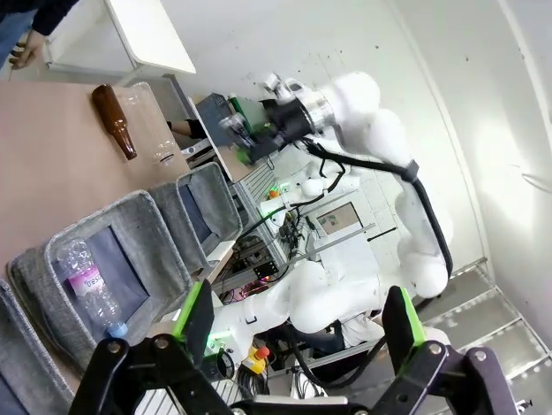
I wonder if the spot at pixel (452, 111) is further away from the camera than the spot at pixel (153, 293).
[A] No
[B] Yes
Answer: [B]
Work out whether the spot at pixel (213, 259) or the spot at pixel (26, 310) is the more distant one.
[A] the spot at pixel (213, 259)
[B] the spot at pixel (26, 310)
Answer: [A]
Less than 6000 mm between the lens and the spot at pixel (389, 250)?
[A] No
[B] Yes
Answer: [B]
